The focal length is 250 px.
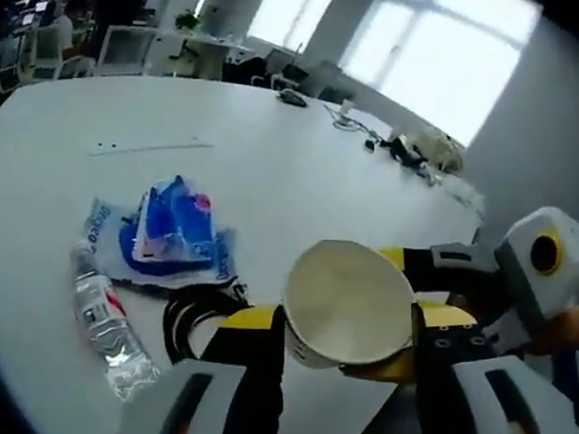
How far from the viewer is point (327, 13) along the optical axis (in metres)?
2.403

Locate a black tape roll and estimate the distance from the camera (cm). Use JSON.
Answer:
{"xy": [192, 312], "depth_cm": 24.7}

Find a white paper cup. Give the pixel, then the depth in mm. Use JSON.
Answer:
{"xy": [346, 305], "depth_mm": 128}

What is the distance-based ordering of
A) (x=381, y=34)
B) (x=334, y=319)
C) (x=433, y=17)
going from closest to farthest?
(x=334, y=319) < (x=433, y=17) < (x=381, y=34)

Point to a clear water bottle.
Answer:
(104,317)

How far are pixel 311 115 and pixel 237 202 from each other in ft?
2.622

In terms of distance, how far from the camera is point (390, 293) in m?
0.130

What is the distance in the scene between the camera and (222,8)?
3979 millimetres

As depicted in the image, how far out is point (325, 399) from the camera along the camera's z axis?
217 millimetres

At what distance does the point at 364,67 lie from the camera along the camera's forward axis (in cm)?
230.5

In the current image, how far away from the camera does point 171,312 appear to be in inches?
9.31

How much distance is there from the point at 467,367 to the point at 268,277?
294mm

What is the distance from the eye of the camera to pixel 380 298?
12.9 cm

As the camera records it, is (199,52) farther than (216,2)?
No

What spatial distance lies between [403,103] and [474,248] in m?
2.474

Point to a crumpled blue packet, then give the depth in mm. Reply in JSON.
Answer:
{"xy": [168, 234], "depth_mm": 257}

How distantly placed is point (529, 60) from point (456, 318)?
2.622m

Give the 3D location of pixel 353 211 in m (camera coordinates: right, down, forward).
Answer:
(0.141, -0.013, 0.540)

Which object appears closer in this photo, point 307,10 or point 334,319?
point 334,319

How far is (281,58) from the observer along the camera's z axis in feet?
8.336

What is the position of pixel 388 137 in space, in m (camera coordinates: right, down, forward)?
(0.538, -0.438, 1.252)
